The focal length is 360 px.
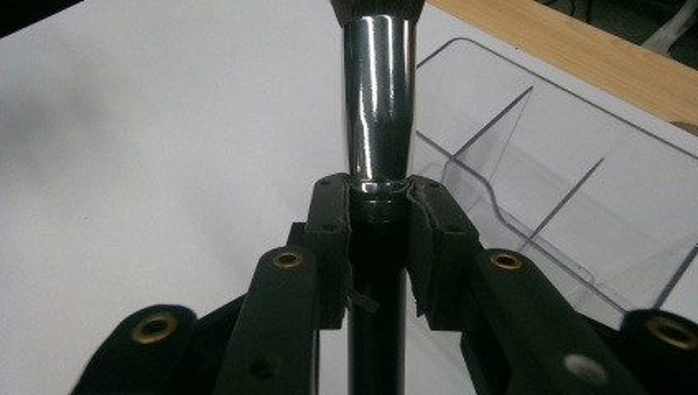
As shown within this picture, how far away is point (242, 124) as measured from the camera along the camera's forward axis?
0.960 feet

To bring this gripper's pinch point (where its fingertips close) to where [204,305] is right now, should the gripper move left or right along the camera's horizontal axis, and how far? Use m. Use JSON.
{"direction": "left", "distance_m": 0.098}

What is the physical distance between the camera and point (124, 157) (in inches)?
11.19

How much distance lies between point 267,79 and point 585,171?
25.3 centimetres

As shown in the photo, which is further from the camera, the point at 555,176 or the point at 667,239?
the point at 555,176

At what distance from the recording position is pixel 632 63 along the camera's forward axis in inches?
12.64

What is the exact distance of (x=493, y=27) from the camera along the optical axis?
0.360m

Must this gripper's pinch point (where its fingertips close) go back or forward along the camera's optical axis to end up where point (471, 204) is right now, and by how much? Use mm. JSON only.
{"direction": "forward", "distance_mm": 27}

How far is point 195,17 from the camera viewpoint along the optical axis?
0.371m

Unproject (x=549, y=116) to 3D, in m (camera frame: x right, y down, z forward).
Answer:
(0.092, -0.037, 0.163)

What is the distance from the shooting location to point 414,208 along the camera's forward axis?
0.309ft

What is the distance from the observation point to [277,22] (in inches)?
14.05

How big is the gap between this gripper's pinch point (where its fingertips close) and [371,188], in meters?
0.017

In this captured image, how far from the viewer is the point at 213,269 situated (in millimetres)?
232

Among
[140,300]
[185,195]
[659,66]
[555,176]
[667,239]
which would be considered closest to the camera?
[667,239]

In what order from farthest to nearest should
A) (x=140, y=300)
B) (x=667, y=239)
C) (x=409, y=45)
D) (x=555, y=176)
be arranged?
(x=140, y=300) > (x=555, y=176) > (x=667, y=239) > (x=409, y=45)

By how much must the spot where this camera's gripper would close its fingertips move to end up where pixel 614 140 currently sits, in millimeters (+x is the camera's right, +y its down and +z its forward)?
(103, -30, 36)

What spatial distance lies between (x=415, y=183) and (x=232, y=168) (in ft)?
0.646

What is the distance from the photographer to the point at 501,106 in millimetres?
178

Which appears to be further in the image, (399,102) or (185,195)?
(185,195)

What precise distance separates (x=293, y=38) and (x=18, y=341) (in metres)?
0.309

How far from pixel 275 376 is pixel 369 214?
5.5cm

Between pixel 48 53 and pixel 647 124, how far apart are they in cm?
53.7

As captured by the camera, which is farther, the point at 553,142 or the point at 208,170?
the point at 208,170

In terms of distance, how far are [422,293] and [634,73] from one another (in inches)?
14.04

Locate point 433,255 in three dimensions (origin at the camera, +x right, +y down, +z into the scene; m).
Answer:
(0.019, 0.013, 0.078)

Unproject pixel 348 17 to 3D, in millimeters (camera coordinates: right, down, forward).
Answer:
(0, -48, 95)
